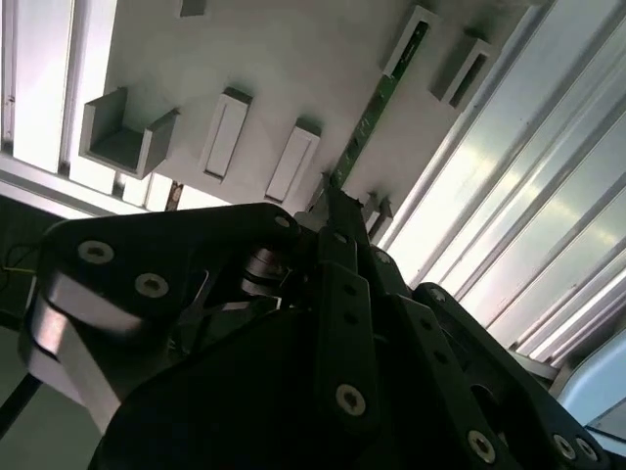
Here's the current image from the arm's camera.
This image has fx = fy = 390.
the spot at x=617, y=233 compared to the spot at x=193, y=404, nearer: the spot at x=193, y=404
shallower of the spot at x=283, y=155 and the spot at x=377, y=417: the spot at x=377, y=417
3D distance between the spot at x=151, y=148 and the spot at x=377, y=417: 20.6 cm
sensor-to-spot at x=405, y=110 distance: 23.7 cm
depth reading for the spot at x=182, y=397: 6.1 cm
